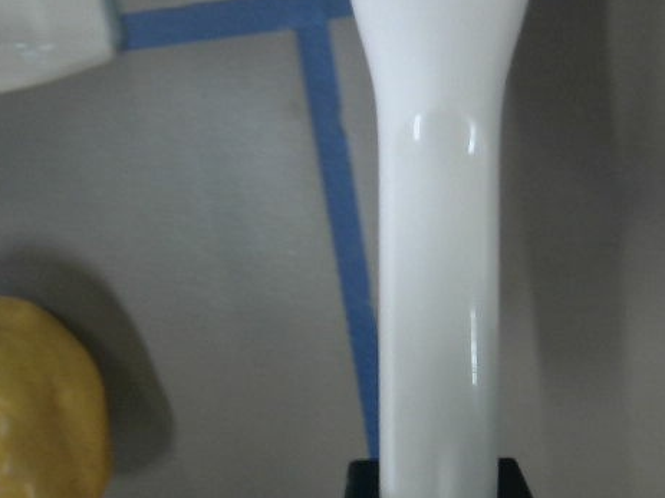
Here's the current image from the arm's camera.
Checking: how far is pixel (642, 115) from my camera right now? Relative to the camera, pixel (642, 115) sits at a depth of 174 millimetres.
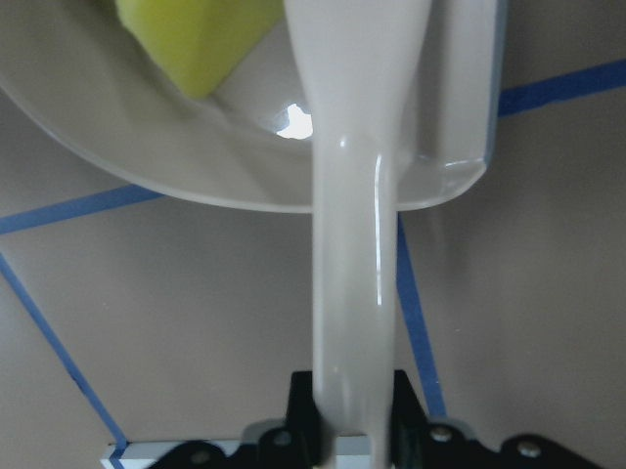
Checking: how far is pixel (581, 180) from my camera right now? Relative to the camera, pixel (581, 180) sits at a depth of 188 millimetres.
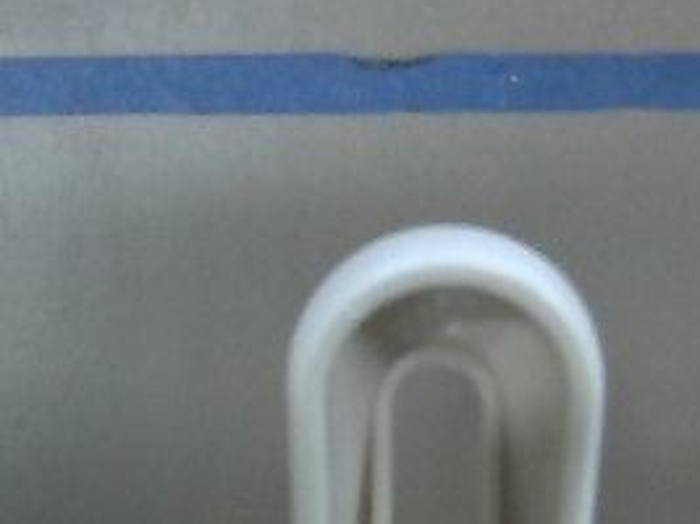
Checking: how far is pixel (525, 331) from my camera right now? Relative to the camera, pixel (525, 331) sits at a depth of 184 millimetres.
